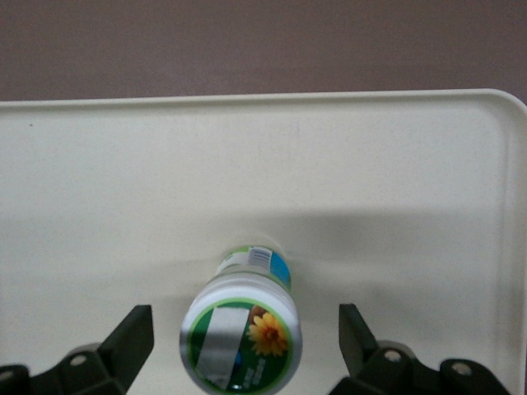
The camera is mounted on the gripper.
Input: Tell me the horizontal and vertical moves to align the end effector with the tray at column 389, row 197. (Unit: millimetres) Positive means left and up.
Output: (-91, 46)
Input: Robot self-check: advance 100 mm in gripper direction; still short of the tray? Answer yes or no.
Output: no
